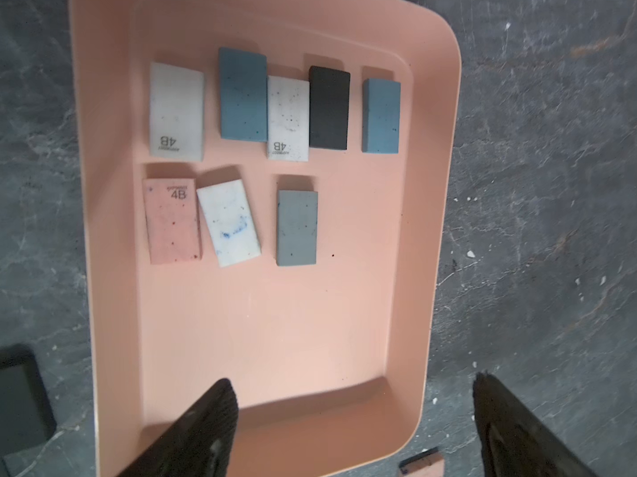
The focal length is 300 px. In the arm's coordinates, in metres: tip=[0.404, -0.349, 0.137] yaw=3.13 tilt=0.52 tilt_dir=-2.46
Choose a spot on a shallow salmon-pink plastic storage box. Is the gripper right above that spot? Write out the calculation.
Shallow salmon-pink plastic storage box: at (316, 335)
Where the gripper would land: (286, 285)
Offset right in the image ≈ 0.020 m
Offset up in the image ≈ -0.038 m
Image right, in the arm's axes = (cos(yaw), sin(yaw)) = (cos(3.13), sin(3.13)) = (-1.000, 0.012)
Image up, in the arm's axes = (-sin(yaw), cos(yaw)) = (-0.012, -1.000)
Move = offset right * image right + offset up * image up = 0.020 * (-1.000, 0.012) + (-0.038) * (-0.012, -1.000) = (-0.020, 0.038) m
Target = tip + move = (0.404, -0.349) + (-0.020, 0.038) = (0.384, -0.311) m
Length of the move = sqrt((-0.020)^2 + 0.038^2) = 0.043 m
Lined up (within 0.02 m)? 0.043 >= 0.02, so no
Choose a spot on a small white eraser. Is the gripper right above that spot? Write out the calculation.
Small white eraser: at (224, 203)
Where the gripper would land: (286, 285)
Offset right in the image ≈ -0.035 m
Offset up in the image ≈ 0.053 m
Image right, in the arm's axes = (cos(yaw), sin(yaw)) = (cos(3.13), sin(3.13)) = (-1.000, 0.012)
Image up, in the arm's axes = (-sin(yaw), cos(yaw)) = (-0.012, -1.000)
Move = offset right * image right + offset up * image up = -0.035 * (-1.000, 0.012) + 0.053 * (-0.012, -1.000) = (0.034, -0.053) m
Target = tip + move = (0.404, -0.349) + (0.034, -0.053) = (0.438, -0.402) m
Length of the move = sqrt(0.034^2 + (-0.053)^2) = 0.063 m
Lined up (within 0.02 m)? 0.063 >= 0.02, so no
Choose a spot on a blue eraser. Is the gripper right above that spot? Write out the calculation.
Blue eraser: at (242, 66)
Where the gripper would land: (286, 285)
Offset right in the image ≈ -0.021 m
Offset up in the image ≈ 0.122 m
Image right, in the arm's axes = (cos(yaw), sin(yaw)) = (cos(3.13), sin(3.13)) = (-1.000, 0.012)
Image up, in the arm's axes = (-sin(yaw), cos(yaw)) = (-0.012, -1.000)
Move = offset right * image right + offset up * image up = -0.021 * (-1.000, 0.012) + 0.122 * (-0.012, -1.000) = (0.020, -0.122) m
Target = tip + move = (0.404, -0.349) + (0.020, -0.122) = (0.424, -0.471) m
Length of the move = sqrt(0.020^2 + (-0.122)^2) = 0.124 m
Lined up (within 0.02 m)? 0.124 >= 0.02, so no
